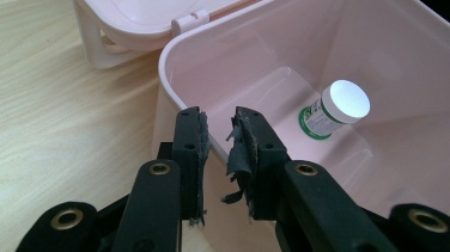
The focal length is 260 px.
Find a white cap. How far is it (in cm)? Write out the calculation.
Pixel: (345, 99)
Endpoints: (330, 86), (361, 117)
Span in pixels = sqrt((361 - 330)^2 + (117 - 86)^2) = 44 px
Real span ≈ 3.8 cm
Distance from the camera = focal length * real span / span in pixels = 260 * 3.8 / 44 = 22.5 cm
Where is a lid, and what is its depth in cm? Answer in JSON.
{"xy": [135, 1], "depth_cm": 18.3}
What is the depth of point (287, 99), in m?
0.293
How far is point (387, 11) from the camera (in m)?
0.217
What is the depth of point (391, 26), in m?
0.220
